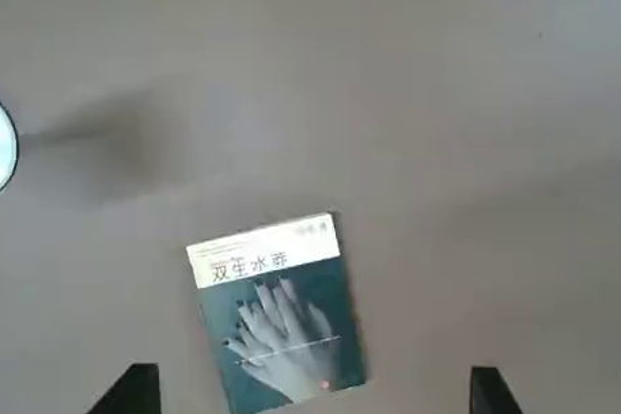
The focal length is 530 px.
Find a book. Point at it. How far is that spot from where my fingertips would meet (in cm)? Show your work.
Where the fingertips would meet: pixel (318, 373), depth ≈ 15.6 cm
Book: pixel (276, 303), depth ≈ 60.2 cm
Ahead = object depth - fingertip depth = 60.2 - 15.6 = 44.6 cm
Right of the fingertips ≈ -7.1 cm
Down from the fingertips ≈ 6.4 cm
Total distance = √(ahead² + right² + down²) = √(44.6² + (-7.1)² + 6.4²) = 45.6 cm
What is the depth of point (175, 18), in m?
0.580
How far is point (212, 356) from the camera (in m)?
0.641
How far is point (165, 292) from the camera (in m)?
0.630
